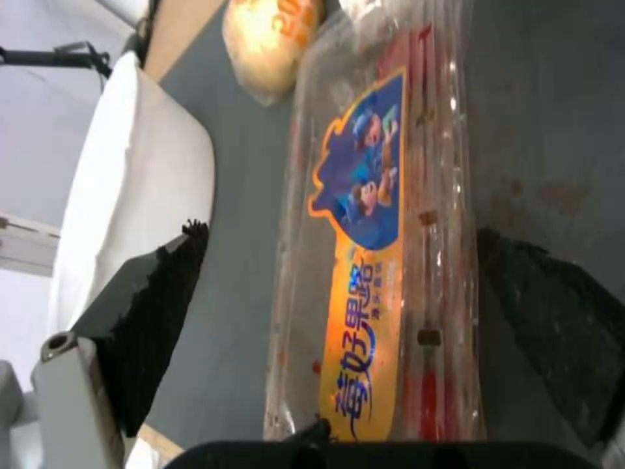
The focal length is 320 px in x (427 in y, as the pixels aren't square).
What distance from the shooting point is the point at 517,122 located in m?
0.151

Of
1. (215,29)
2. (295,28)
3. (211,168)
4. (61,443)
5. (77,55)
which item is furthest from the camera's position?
(77,55)

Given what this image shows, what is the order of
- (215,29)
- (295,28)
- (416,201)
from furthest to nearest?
(215,29) → (295,28) → (416,201)

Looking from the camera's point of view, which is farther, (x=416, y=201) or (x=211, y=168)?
(x=211, y=168)

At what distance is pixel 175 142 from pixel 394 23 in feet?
0.697

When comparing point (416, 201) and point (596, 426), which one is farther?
point (416, 201)

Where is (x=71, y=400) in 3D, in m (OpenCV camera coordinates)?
(-0.048, 0.025, 0.063)

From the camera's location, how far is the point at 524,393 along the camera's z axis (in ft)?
0.419

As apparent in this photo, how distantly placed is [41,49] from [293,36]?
909mm

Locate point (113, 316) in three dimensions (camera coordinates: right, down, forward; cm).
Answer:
(-5.0, 1.5, 7.9)

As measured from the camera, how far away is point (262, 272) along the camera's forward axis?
0.269 m

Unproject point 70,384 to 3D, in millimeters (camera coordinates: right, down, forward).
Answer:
(-50, 23, 65)

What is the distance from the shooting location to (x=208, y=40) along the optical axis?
43.9 cm

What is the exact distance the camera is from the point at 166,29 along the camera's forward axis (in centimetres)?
59.6

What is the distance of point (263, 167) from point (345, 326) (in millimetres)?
176

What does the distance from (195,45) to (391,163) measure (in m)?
0.425

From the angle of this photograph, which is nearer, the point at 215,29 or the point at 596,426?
the point at 596,426

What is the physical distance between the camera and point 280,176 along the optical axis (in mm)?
272

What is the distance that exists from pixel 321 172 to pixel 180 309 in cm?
10.1

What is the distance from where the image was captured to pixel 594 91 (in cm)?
13.3

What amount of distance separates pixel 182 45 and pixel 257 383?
1.473 ft

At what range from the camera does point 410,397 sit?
12.4 cm

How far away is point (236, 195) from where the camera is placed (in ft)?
1.030
